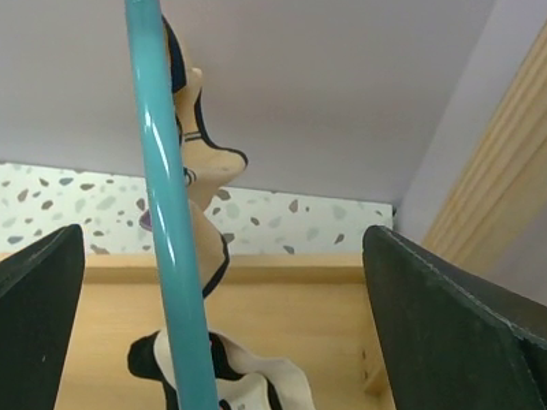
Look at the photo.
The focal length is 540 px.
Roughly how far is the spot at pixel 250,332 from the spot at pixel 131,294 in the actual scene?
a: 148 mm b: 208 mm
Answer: a
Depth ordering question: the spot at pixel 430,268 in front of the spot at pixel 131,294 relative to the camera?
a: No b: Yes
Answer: b
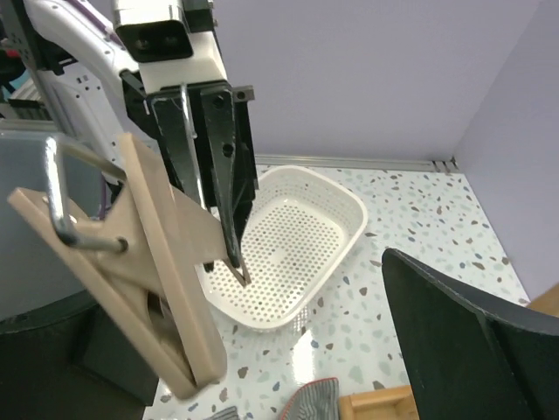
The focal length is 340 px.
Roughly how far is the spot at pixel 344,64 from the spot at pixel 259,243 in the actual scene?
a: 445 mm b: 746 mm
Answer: a
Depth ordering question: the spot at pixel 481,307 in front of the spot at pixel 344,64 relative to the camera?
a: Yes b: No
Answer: a
